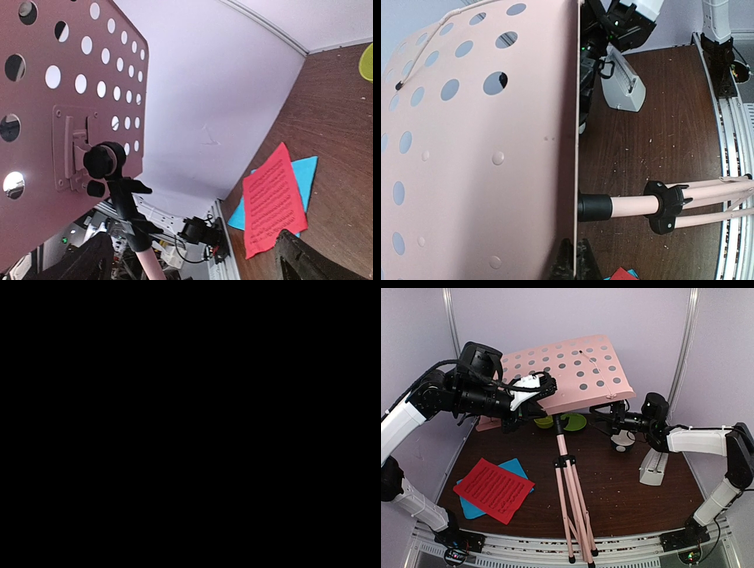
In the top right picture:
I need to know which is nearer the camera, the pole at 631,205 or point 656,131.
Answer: pole at 631,205
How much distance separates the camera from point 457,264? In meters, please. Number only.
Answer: 0.104
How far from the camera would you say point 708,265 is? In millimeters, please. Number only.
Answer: 298
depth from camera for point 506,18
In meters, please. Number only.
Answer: 0.170
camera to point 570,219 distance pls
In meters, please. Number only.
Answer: 0.106
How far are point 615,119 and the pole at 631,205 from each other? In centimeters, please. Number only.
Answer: 44.1
